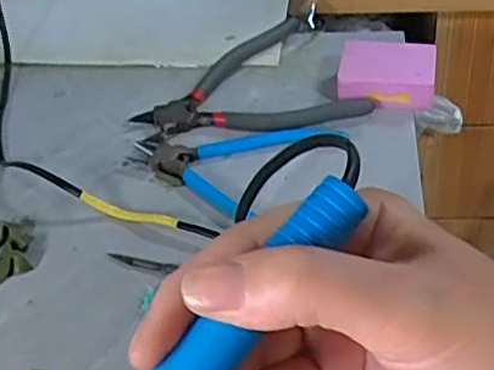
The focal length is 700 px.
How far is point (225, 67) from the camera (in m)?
0.555
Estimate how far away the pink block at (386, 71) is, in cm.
55.8
